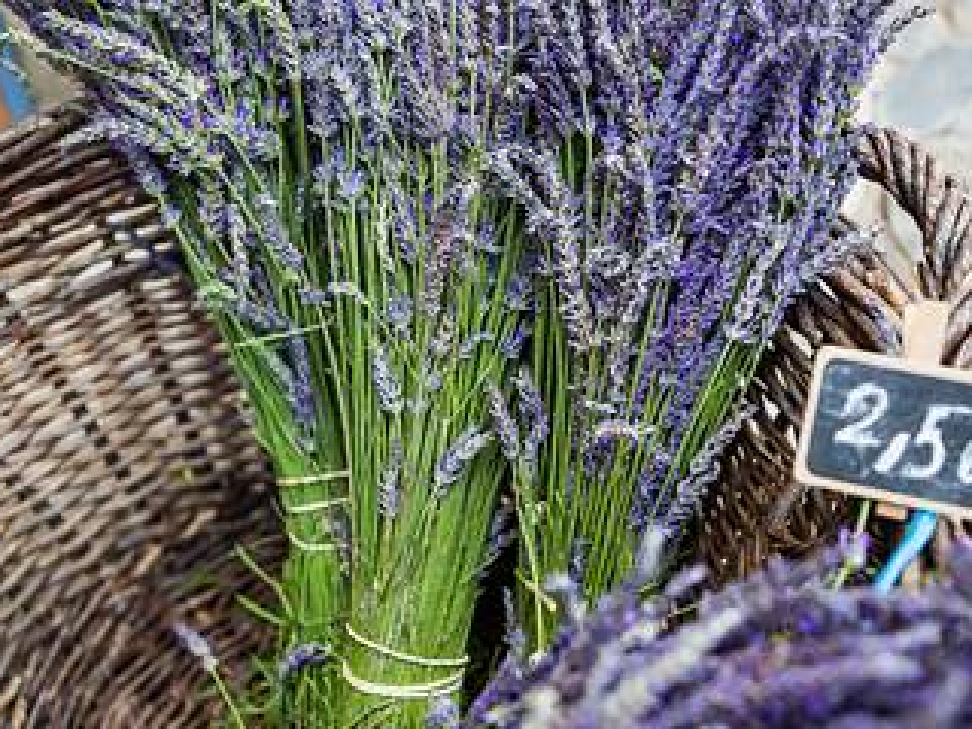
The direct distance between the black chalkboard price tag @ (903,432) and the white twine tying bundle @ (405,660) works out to 23 centimetres.
